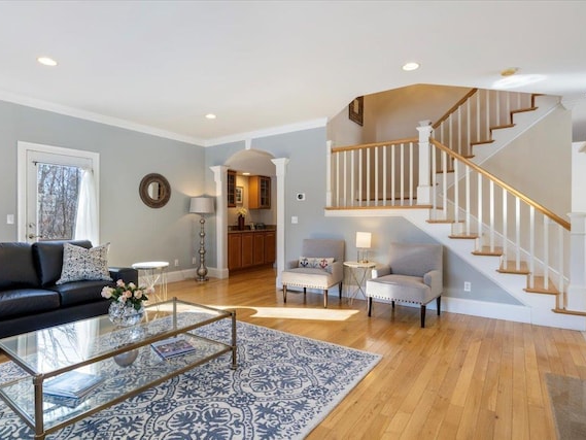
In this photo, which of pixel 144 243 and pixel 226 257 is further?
pixel 226 257

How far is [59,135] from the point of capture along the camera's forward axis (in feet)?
14.3

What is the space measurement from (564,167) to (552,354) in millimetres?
2963

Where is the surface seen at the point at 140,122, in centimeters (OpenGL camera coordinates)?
(-238, 152, -513)

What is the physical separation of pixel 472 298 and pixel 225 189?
14.3 ft

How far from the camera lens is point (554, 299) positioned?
3581 mm

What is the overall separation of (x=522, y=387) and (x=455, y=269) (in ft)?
6.34

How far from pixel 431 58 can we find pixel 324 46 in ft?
3.35

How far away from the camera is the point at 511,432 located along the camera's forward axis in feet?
6.05

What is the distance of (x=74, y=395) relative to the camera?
1.77 m

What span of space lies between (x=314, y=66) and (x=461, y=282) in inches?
119

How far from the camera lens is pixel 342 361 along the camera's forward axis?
2.67 meters

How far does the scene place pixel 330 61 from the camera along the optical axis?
125 inches

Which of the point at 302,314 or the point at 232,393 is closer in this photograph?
the point at 232,393

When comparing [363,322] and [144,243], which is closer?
[363,322]

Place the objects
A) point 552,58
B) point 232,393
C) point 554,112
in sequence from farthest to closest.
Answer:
point 554,112
point 552,58
point 232,393

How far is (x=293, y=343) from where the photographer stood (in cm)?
302

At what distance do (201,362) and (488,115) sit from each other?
17.7 feet

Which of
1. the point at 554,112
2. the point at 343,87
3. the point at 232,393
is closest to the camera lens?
the point at 232,393

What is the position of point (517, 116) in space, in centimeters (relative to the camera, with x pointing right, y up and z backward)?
(326, 150, -495)

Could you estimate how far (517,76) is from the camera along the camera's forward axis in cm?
353

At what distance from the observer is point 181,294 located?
4932mm

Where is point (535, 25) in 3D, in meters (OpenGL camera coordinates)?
(1.81, 1.46, -2.56)
